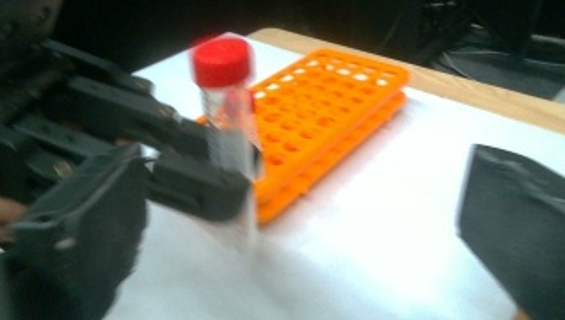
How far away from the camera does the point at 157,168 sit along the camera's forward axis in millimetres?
142

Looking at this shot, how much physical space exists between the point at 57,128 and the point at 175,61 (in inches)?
19.56

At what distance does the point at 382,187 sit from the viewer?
349 millimetres

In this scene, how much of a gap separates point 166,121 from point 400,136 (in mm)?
294

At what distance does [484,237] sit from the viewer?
0.267 ft

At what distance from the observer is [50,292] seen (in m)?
0.064

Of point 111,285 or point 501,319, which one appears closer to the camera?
point 111,285

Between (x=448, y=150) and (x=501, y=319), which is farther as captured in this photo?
(x=448, y=150)

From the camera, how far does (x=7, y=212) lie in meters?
0.146

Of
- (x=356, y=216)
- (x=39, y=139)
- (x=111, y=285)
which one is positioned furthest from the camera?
(x=356, y=216)

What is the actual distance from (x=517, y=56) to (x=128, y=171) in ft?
5.961

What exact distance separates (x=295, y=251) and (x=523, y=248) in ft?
0.786

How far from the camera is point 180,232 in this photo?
12.81 inches

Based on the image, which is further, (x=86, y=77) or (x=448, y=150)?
(x=448, y=150)

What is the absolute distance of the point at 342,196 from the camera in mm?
344

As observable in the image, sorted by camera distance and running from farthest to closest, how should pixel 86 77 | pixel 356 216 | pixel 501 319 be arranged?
pixel 356 216 → pixel 501 319 → pixel 86 77

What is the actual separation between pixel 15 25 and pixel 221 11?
1.429m

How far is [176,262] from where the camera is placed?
302 millimetres

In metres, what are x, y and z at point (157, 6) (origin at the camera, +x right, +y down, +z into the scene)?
(-0.398, -0.488, 1.185)

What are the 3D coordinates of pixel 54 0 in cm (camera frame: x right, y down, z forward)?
(-8.8, -6.1, 14.1)

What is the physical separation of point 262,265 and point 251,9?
4.950ft

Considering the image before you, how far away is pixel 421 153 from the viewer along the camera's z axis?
0.381m

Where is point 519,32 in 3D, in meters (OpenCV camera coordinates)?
(0.932, -0.501, 1.536)
